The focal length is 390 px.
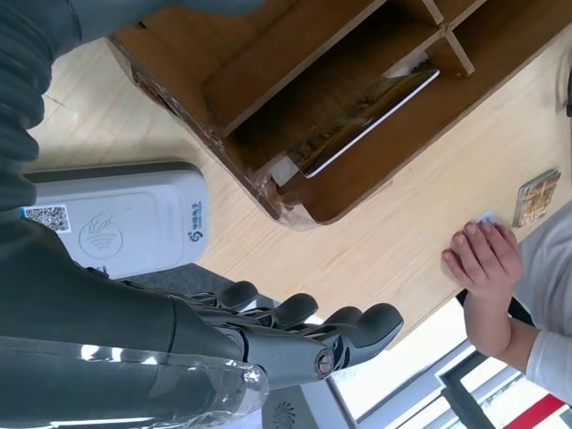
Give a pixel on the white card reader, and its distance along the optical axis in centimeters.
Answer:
(123, 219), 26.1 centimeters

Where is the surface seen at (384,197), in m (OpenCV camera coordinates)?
(0.104, -0.017, 0.403)

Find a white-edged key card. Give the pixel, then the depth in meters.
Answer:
(374, 111), 0.166 meters

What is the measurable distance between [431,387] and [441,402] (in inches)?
11.39

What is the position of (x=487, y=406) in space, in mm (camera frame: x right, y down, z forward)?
(1815, 1727, 3364)

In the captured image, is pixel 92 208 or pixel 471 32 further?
pixel 92 208

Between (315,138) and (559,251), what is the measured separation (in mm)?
814

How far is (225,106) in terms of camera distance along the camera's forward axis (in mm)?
174

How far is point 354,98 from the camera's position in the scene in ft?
0.545

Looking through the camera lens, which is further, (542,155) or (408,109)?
(542,155)

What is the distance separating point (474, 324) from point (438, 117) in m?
0.653

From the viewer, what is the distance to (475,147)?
413mm

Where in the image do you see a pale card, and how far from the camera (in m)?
[486,217], 0.515 m

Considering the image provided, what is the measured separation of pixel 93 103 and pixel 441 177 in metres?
0.345

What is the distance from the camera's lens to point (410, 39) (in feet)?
0.547

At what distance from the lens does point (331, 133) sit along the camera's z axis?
0.169m

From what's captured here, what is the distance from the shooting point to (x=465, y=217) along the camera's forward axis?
0.493 meters

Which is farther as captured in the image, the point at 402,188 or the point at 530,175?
the point at 530,175

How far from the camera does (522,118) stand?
0.415 meters

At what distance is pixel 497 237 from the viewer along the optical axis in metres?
0.506
